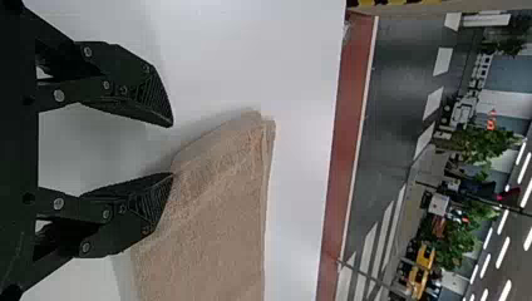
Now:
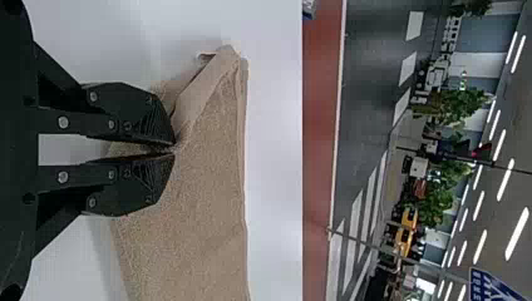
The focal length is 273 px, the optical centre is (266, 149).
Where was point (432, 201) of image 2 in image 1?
[451, 241]
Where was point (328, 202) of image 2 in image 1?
[340, 232]
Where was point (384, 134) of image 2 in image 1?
[404, 168]
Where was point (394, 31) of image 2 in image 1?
[421, 66]
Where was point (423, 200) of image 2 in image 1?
[441, 239]
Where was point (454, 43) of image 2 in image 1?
[484, 80]
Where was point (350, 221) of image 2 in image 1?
[362, 254]
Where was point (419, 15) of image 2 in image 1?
[448, 51]
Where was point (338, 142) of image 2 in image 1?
[356, 172]
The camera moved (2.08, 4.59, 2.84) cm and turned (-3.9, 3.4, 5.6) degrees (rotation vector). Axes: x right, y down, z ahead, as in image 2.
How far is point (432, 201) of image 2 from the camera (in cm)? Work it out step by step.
Same point in image 1: (451, 241)
Lens distortion: small
With the camera's turn undone = (451, 241) rotated by (3.9, -3.4, -5.6) degrees = (432, 201)
Disparity in x = 432 - 432 = 0 px, too small to triangulate
Estimated depth ≈ 983.3 cm
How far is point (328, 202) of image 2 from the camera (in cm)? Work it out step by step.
Same point in image 1: (340, 232)
Lens distortion: small
With the camera's turn undone = (340, 232) rotated by (3.9, -3.4, -5.6) degrees = (328, 205)
Disparity in y = 205 - 202 = 3 px, too small to triangulate
Estimated depth ≈ 351.6 cm
